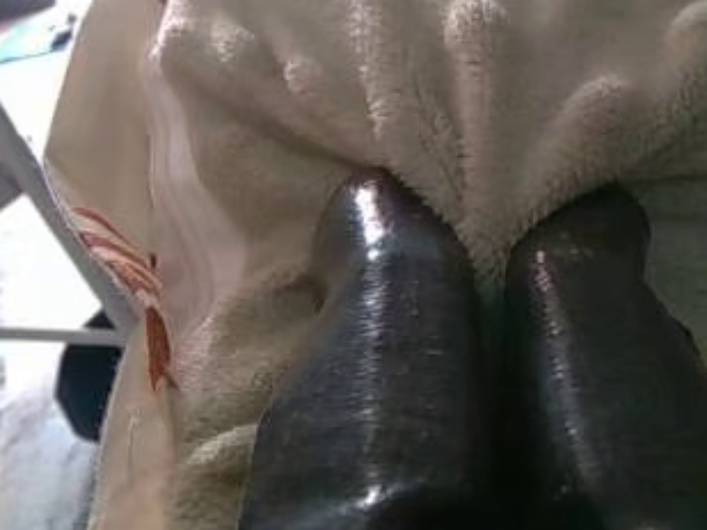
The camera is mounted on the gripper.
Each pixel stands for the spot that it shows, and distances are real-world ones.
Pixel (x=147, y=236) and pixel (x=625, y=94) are 7.5 centimetres apart.
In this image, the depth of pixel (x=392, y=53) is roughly 9.8 centimetres.
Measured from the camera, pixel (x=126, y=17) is 16.7 centimetres away.
